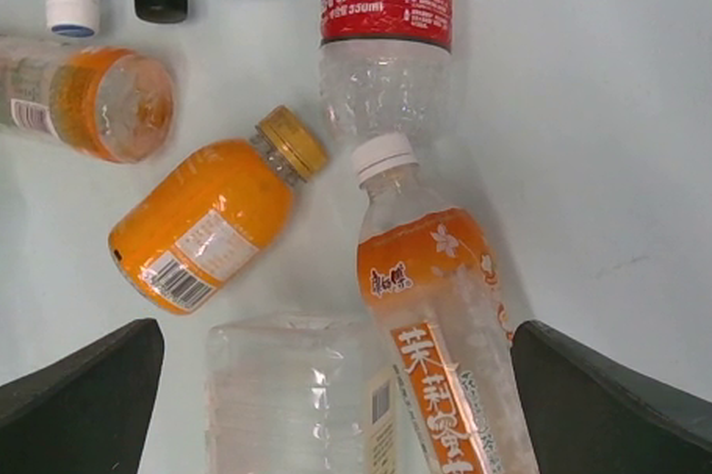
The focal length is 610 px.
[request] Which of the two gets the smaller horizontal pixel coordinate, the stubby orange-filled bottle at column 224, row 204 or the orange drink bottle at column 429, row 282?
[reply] The stubby orange-filled bottle.
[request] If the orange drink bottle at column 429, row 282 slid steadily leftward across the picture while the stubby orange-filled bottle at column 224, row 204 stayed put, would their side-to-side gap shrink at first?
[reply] Yes.
